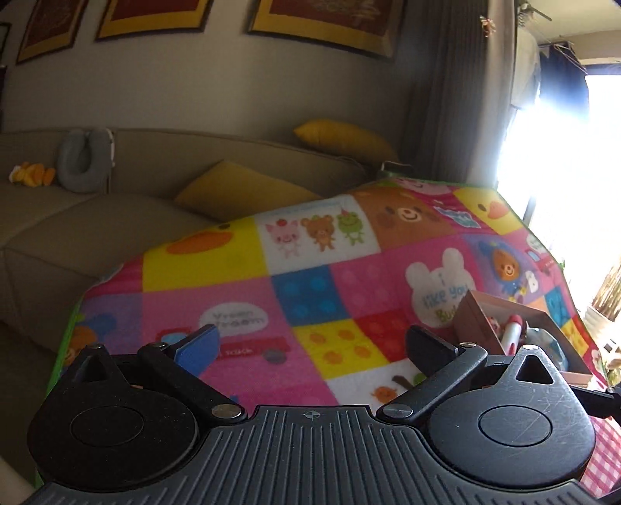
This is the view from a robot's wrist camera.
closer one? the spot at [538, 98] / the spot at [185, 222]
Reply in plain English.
In this photo, of the spot at [538, 98] and the spot at [185, 222], the one closer to the camera is the spot at [185, 222].
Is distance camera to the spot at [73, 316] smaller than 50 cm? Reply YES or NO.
YES
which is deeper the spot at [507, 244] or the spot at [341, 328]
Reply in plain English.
Ranking the spot at [507, 244] and the spot at [341, 328] by depth, the farther comes out as the spot at [507, 244].
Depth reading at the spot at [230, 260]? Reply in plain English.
The spot at [230, 260] lies at roughly 43.1 cm from the camera.
